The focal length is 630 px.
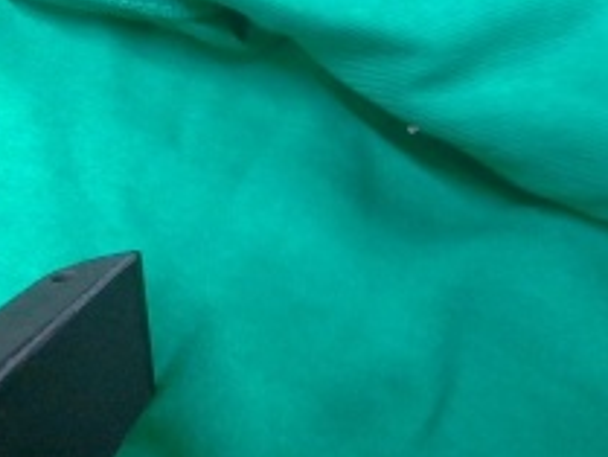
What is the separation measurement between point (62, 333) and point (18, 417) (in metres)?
0.010

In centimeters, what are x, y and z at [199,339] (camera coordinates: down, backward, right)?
(1.9, -11.2, -1.7)

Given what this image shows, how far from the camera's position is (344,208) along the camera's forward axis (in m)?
0.126

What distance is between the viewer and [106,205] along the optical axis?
130mm

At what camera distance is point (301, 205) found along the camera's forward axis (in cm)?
12.7

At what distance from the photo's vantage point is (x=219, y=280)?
0.118 metres

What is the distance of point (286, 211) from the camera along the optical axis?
127mm

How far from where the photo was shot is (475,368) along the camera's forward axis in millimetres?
106

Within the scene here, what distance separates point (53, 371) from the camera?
74mm

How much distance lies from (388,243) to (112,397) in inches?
2.24

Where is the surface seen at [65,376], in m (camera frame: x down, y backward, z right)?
(0.017, -0.076, -0.027)

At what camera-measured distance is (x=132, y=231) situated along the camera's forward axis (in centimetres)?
12.6

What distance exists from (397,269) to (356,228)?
0.012 meters

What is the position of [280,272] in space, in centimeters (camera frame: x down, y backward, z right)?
(0.8, -11.8, -0.4)

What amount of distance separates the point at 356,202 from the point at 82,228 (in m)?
0.053

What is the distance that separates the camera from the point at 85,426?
80mm
